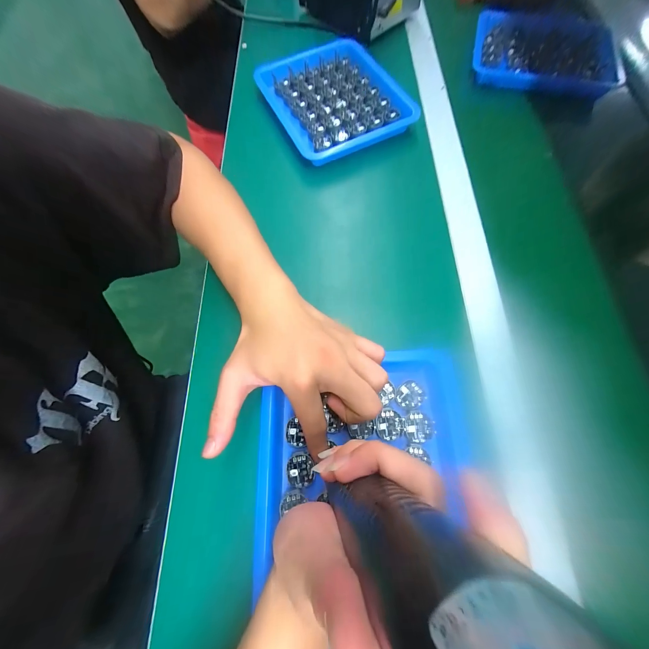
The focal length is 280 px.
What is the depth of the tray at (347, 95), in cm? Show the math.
Edges: (253, 73), (419, 116)
Physical span ≈ 26.2 cm
Span in pixels = sqrt((419 - 253)^2 + (116 - 73)^2) = 171 px
Depth = focal length * physical span / span in pixels = 280 * 26.2 / 171 = 42.9 cm
